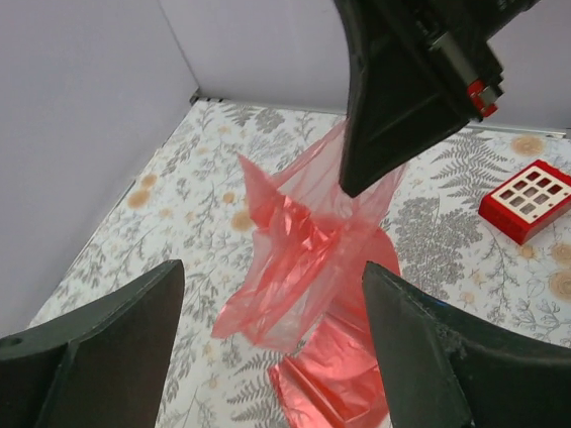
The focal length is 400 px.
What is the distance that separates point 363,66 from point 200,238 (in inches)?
16.44

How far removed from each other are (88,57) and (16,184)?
21.8 centimetres

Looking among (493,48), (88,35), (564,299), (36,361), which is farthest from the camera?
(88,35)

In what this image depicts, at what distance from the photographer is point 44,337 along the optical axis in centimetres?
7.4

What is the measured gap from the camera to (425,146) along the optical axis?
0.755ft

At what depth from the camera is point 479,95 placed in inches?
7.84

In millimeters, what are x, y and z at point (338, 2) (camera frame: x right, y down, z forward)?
(28, -112, 211)

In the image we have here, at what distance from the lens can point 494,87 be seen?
0.198 meters

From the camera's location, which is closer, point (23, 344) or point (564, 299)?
point (23, 344)

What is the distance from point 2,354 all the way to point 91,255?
60.3 centimetres

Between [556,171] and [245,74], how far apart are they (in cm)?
52.6

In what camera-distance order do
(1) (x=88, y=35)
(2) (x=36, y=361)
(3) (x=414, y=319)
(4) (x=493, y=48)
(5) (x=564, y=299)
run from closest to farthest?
1. (2) (x=36, y=361)
2. (3) (x=414, y=319)
3. (5) (x=564, y=299)
4. (4) (x=493, y=48)
5. (1) (x=88, y=35)

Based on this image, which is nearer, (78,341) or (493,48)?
(78,341)

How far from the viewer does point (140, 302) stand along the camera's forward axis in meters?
0.104

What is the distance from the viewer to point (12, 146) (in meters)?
0.516

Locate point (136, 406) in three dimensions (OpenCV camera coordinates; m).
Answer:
(-0.039, 0.050, 0.101)

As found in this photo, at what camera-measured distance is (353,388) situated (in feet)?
1.349

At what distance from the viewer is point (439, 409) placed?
0.270 feet

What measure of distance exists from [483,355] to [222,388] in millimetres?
426

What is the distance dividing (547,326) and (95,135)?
66.3cm

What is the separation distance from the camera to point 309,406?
0.408 m

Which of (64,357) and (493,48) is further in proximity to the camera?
(493,48)

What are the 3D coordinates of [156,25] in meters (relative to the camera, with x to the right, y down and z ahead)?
(-0.228, -0.332, 0.697)
